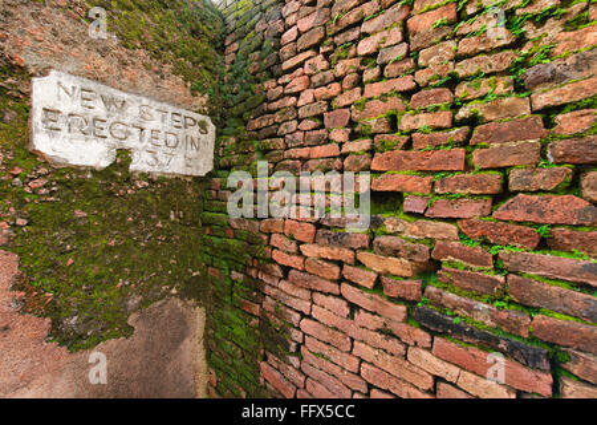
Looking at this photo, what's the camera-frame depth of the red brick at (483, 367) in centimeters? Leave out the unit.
45.4
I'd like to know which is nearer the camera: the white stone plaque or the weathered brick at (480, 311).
weathered brick
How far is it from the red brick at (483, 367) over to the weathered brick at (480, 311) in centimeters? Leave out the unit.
9.2
